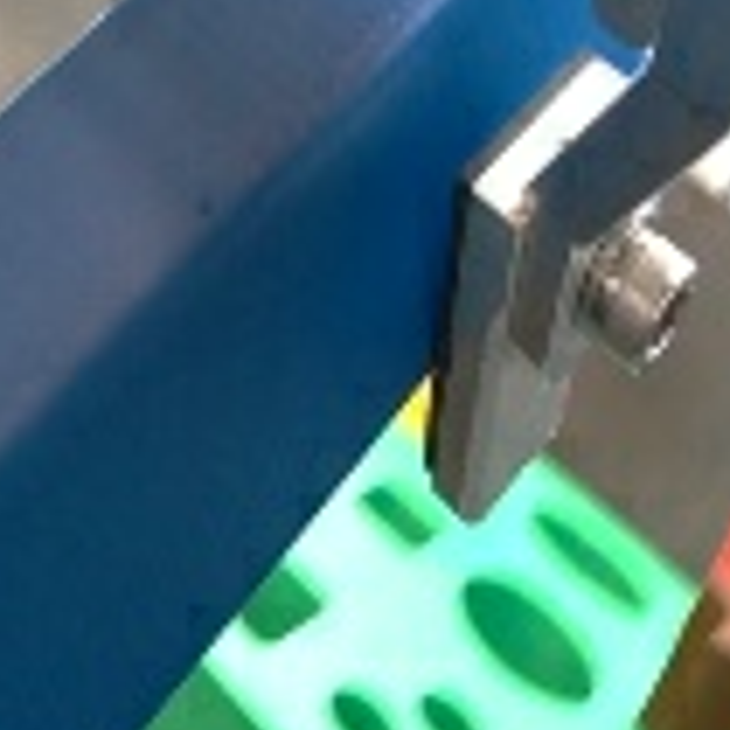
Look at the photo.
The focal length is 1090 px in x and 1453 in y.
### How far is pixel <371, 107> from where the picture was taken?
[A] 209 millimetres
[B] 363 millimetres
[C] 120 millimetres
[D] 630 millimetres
C

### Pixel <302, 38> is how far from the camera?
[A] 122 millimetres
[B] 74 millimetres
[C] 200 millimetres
A

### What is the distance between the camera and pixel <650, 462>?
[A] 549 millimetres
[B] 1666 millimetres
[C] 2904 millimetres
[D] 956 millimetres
A

